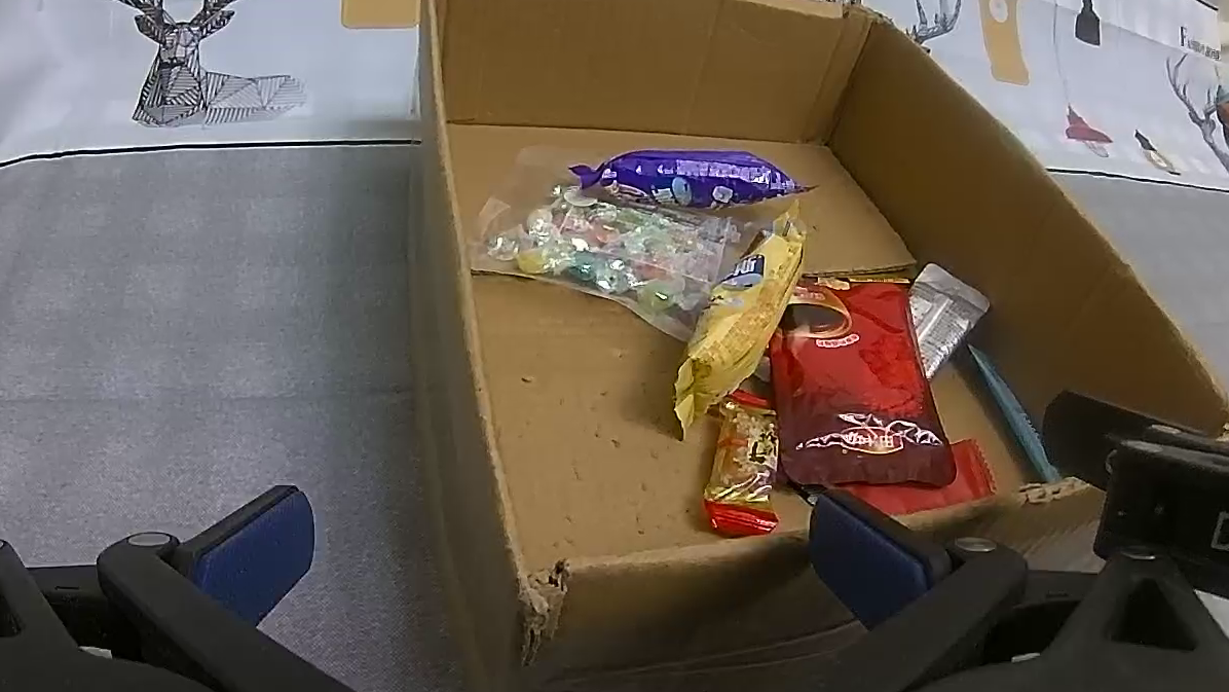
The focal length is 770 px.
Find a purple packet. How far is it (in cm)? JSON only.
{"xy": [704, 178], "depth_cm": 36.8}
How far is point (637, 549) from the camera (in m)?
0.26
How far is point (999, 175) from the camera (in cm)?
34.1
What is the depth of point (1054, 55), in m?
0.69
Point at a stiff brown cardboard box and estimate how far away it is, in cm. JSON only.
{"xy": [585, 563], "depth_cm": 12.9}
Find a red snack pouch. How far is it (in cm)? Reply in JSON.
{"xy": [847, 377], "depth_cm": 30.3}
